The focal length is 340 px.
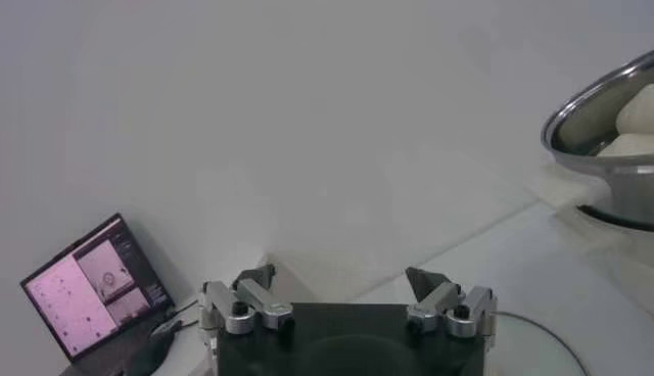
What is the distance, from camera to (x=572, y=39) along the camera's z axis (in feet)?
1.90

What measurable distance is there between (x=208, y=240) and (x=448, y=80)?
60.5 centimetres

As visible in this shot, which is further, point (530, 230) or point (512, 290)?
point (530, 230)

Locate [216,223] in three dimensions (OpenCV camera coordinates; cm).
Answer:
(-25.1, 7.5, 74.9)

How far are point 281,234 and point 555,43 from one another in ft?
2.08

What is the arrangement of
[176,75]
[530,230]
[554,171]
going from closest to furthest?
[554,171] → [530,230] → [176,75]

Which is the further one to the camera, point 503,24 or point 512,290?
point 503,24

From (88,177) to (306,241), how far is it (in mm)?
510

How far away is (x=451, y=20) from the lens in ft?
1.94

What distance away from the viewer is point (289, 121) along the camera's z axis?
2.201 ft

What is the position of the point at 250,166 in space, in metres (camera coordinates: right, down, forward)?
(-0.163, -0.049, 0.705)

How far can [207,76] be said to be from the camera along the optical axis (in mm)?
661

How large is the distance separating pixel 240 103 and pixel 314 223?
28.9 cm

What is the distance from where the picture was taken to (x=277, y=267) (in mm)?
765

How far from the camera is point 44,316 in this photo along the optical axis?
83.0 centimetres

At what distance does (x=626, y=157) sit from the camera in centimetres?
26.2

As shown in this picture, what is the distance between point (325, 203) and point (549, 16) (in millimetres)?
525

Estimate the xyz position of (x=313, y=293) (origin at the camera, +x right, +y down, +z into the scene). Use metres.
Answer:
(-0.035, 0.240, 0.776)

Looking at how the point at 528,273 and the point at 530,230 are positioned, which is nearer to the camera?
the point at 528,273

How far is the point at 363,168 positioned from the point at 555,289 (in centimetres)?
37.7

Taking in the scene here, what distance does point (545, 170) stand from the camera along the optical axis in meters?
0.36

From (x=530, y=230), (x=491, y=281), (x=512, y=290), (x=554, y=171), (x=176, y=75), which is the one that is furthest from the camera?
(x=176, y=75)

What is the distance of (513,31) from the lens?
0.59 metres
